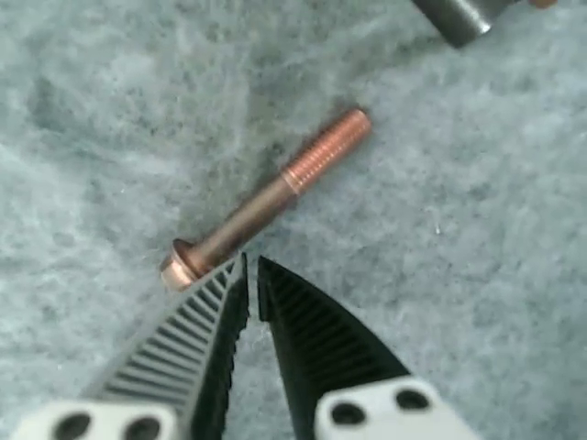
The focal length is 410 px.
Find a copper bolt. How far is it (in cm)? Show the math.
Position in the image: (276, 188)
Edges: (162, 278), (371, 121)
Size in pixels = √((371 - 162)² + (278 - 121)²) = 261 px
Physical size ≈ 8.2 cm
Depth = focal length × physical size / size in pixels = 410 × 8.2 / 261 = 12.9 cm
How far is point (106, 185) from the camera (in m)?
0.132
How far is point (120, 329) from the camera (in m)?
0.150
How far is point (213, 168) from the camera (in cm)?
13.0
